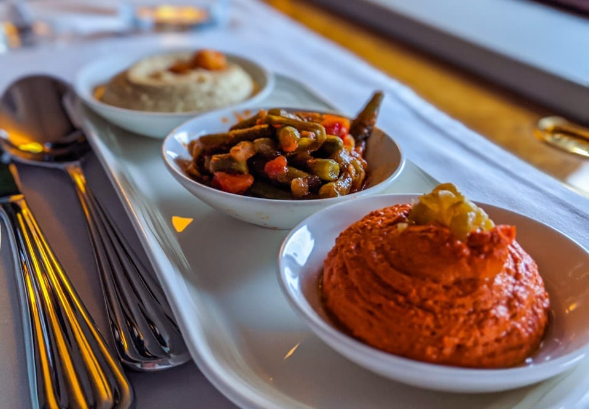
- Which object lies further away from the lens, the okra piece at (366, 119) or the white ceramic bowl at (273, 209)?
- The okra piece
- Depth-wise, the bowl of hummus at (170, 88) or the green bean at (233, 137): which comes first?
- The green bean
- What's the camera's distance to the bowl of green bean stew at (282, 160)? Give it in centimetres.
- 30.1 cm
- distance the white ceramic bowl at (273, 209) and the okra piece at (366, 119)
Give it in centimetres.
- 7.4 cm
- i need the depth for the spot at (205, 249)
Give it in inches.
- 11.7 in
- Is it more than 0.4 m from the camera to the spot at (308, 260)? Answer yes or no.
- No
